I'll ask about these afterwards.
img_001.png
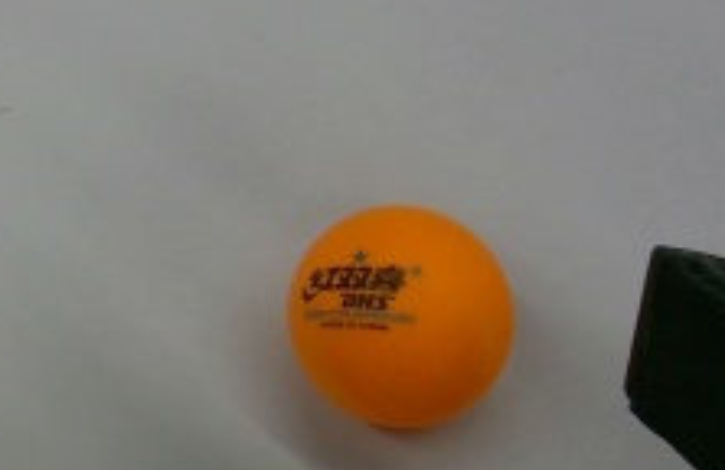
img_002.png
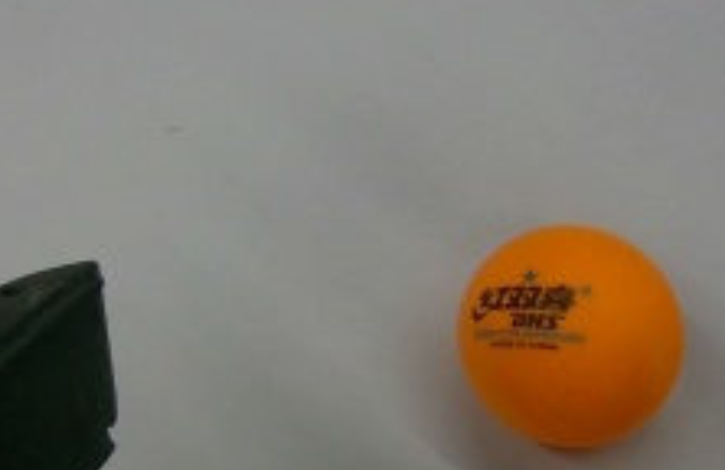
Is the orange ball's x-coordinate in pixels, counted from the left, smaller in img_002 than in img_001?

no

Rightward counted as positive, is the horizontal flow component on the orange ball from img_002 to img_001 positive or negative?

negative

